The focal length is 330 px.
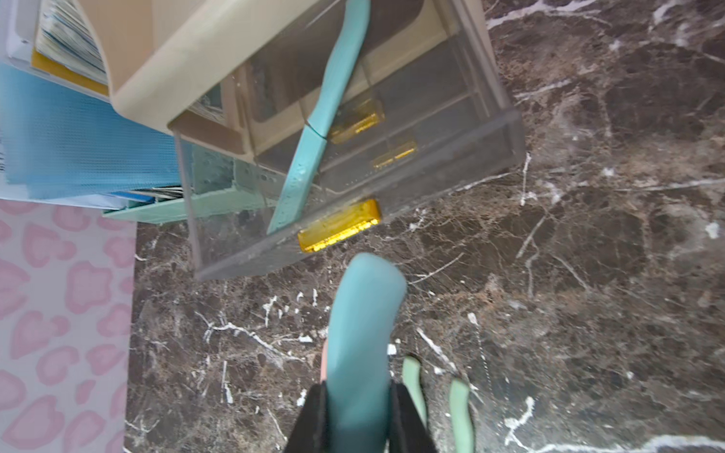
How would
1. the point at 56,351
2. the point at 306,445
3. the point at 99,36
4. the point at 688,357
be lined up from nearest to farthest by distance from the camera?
the point at 306,445
the point at 99,36
the point at 688,357
the point at 56,351

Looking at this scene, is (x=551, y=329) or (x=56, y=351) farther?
(x=56, y=351)

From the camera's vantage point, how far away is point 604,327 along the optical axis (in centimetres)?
27.6

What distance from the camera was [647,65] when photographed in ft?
0.91

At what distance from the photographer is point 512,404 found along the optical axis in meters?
0.30

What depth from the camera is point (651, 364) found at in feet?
0.85

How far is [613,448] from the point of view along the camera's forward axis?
26.6 cm

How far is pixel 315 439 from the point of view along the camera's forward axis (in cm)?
7.3

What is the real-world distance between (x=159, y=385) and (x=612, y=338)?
64.4 centimetres

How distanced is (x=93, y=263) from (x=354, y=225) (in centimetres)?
68.6

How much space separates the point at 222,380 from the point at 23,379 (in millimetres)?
347

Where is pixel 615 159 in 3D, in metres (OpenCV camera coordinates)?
(0.218, -0.054, 0.283)

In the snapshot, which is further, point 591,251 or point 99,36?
point 591,251

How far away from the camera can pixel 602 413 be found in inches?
10.69

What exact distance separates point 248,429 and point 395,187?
1.442 ft

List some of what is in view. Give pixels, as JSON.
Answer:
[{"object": "clear plastic drawer", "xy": [431, 145]}]

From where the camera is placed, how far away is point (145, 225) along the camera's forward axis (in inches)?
24.60

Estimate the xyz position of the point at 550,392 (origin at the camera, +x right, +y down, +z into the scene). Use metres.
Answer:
(0.163, 0.134, 0.289)
